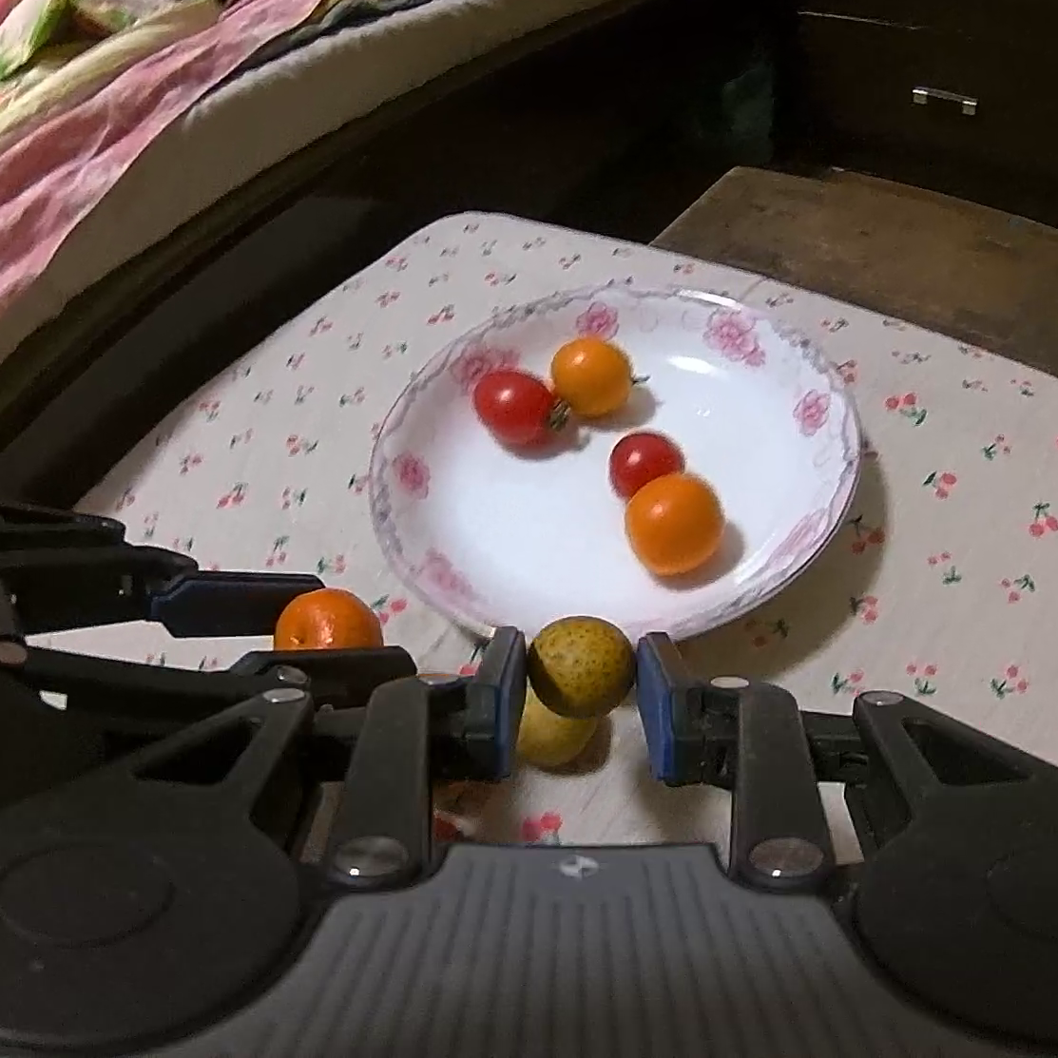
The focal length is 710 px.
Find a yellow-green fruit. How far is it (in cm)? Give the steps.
Pixel: (583, 656)
Edge pixels: (581, 617), (581, 719)
Size in the image = 719 - 617 = 102 px
Real size ~ 2.1 cm
Depth = focal length * real size / size in the image = 710 * 2.1 / 102 = 14.6 cm
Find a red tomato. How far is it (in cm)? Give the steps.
Pixel: (646, 454)
Edge pixels: (609, 476), (673, 443)
Size in the image = sqrt((673 - 609)**2 + (476 - 443)**2) = 72 px
Real size ~ 2.6 cm
Depth = focal length * real size / size in the image = 710 * 2.6 / 72 = 25.6 cm
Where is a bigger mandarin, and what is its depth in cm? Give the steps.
Pixel: (673, 519)
Edge pixels: (630, 546), (719, 502)
Size in the image = sqrt((719 - 630)**2 + (546 - 502)**2) = 99 px
Real size ~ 3.3 cm
Depth = focal length * real size / size in the image = 710 * 3.3 / 99 = 23.7 cm
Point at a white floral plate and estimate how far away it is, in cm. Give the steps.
Pixel: (499, 536)
Edge pixels: (372, 456), (859, 466)
Size in the image = sqrt((859 - 372)**2 + (466 - 456)**2) = 487 px
Real size ~ 18.3 cm
Depth = focal length * real size / size in the image = 710 * 18.3 / 487 = 26.7 cm
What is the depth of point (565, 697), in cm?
13.8
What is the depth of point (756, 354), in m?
0.296
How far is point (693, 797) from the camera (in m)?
0.201
